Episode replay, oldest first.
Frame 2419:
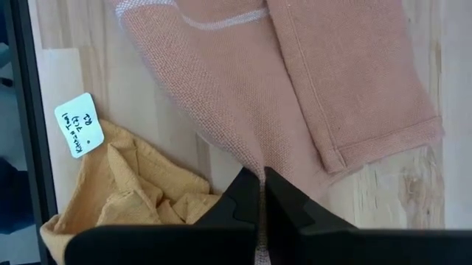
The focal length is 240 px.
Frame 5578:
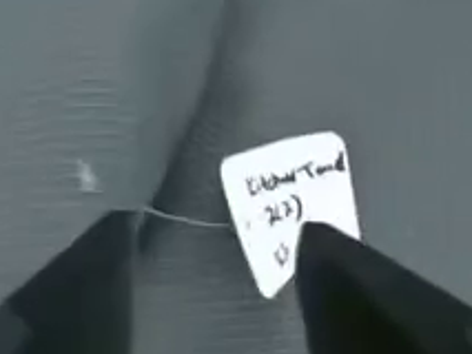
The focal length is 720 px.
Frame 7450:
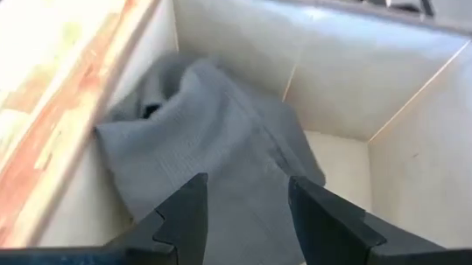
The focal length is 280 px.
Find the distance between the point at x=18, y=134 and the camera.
It's roughly 387 mm from the lens.

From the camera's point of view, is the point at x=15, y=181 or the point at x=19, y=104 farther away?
Farther: the point at x=19, y=104

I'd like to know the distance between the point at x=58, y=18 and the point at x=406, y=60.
Roughly 568 mm.

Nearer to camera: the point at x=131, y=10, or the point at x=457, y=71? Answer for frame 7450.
The point at x=457, y=71 is closer.

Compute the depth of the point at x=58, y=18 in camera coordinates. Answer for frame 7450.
It's 514 mm away.

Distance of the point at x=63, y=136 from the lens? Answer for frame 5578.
Looks like 202 mm.

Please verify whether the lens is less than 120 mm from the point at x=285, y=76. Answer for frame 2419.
No.

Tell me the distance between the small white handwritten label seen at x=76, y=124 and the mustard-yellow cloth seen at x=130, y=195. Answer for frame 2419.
That's roughly 108 mm.

